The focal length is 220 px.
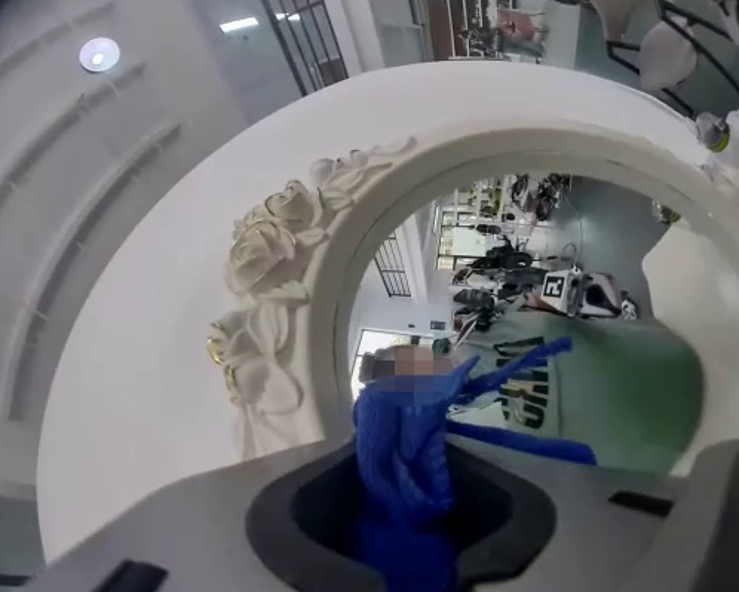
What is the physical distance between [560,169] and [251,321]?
0.367 m

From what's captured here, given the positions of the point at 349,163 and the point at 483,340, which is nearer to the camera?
the point at 349,163

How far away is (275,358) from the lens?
0.355 ft

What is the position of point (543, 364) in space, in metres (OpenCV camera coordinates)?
(0.416, 0.157, 0.429)

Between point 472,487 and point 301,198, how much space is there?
0.622 ft

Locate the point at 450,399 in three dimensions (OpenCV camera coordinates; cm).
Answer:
(3.4, 4.4, 8.6)

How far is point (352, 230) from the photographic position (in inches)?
6.86

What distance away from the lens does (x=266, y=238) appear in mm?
139

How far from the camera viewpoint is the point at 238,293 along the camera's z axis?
12.6 cm

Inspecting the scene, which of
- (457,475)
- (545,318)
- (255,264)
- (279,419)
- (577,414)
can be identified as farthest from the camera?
(545,318)

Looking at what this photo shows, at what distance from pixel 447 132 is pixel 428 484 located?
285mm

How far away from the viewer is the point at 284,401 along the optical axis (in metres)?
0.098

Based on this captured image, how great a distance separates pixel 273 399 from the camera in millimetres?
98

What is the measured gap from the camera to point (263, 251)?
135 millimetres

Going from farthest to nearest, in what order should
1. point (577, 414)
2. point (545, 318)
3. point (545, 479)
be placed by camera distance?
point (545, 318)
point (577, 414)
point (545, 479)

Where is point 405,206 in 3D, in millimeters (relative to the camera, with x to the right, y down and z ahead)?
(34, -89, 215)

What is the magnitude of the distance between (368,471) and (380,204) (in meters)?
0.190

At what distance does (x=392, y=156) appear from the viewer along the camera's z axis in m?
0.193

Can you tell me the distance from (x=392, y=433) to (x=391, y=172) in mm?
195

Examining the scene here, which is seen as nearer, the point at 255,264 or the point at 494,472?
the point at 494,472

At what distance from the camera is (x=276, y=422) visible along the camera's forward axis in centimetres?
9.3

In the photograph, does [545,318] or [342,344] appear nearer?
[342,344]

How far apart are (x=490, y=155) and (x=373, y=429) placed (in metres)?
0.282
